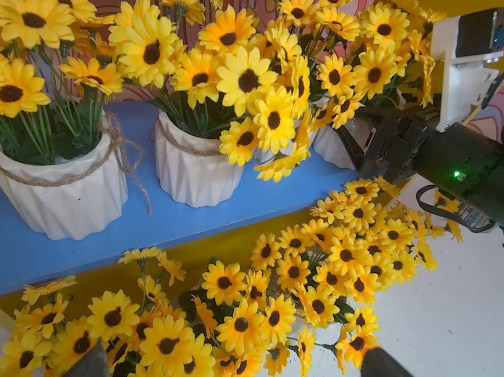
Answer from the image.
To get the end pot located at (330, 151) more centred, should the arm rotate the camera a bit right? yes
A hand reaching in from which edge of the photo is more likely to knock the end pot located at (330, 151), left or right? right
